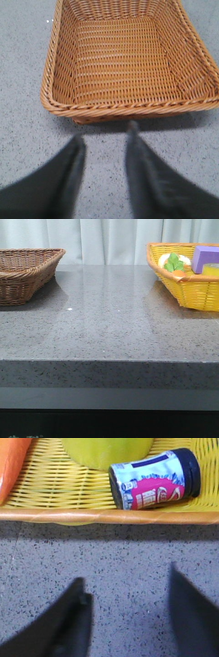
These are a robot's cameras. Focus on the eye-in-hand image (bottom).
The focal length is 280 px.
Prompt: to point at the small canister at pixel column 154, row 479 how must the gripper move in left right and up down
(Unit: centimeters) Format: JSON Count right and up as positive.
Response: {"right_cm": 2.3, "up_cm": 1.7}

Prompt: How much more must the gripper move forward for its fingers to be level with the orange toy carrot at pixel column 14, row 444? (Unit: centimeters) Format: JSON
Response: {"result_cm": 20.5}

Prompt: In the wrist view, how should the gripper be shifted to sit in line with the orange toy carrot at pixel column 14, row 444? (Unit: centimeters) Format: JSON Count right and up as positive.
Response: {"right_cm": -11.8, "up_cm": 4.1}

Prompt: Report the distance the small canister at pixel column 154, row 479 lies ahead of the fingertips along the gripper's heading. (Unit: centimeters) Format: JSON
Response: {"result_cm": 14.6}

